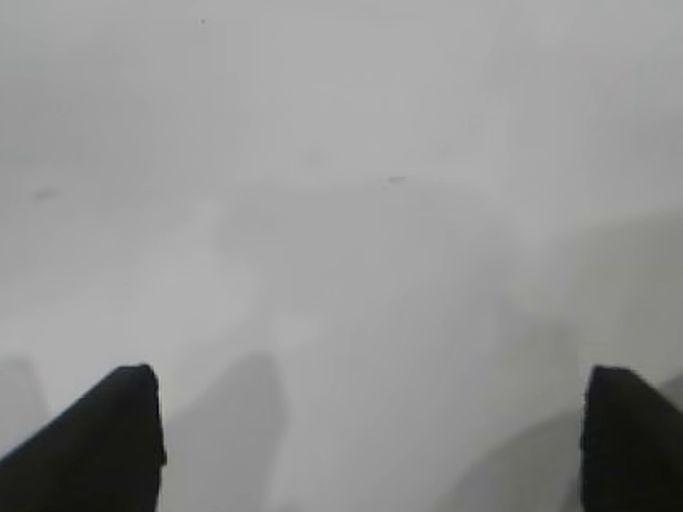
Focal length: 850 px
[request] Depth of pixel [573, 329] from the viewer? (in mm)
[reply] About 291 mm
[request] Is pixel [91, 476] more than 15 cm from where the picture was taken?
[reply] No
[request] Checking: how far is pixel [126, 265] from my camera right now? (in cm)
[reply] About 23.3 cm
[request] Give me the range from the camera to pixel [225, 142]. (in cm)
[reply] About 25.3 cm
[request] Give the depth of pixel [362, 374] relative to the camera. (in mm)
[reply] About 255 mm
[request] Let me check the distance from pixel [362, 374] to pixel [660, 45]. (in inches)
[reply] About 7.7 in
